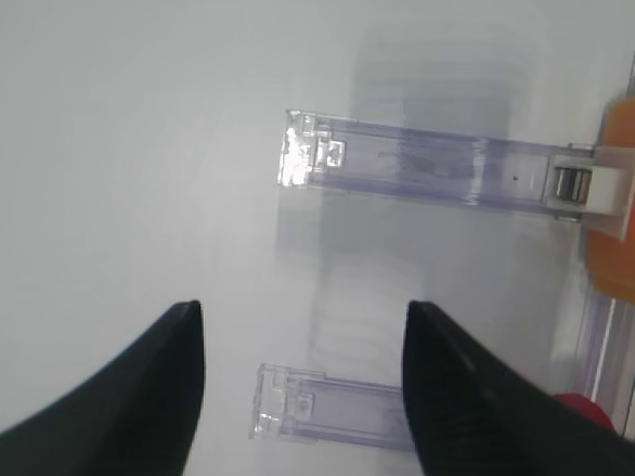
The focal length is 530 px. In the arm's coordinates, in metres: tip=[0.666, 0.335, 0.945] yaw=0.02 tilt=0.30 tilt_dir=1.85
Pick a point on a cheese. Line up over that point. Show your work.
Cheese: at (618, 202)
Going straight down, the gripper lands at: (322, 225)
Gap right in the picture ≈ 0.125 m
Gap up in the picture ≈ 0.017 m
Picture right, in the arm's axes = (cos(yaw), sin(yaw)) = (cos(0.02), sin(0.02)) = (1.000, 0.020)
Picture up, in the arm's axes = (-sin(yaw), cos(yaw)) = (-0.020, 1.000)
Move = gap right × picture right + gap up × picture up = 0.125 × (1.000, 0.020) + 0.017 × (-0.020, 1.000) = (0.125, 0.019) m
Goal = tip + move = (0.666, 0.335) + (0.125, 0.019) = (0.791, 0.354) m
Length of the move = √(0.125² + 0.019²) = 0.126 m
Lined up to begin with (within 0.02 m)? 0.126 ≥ 0.02, so no
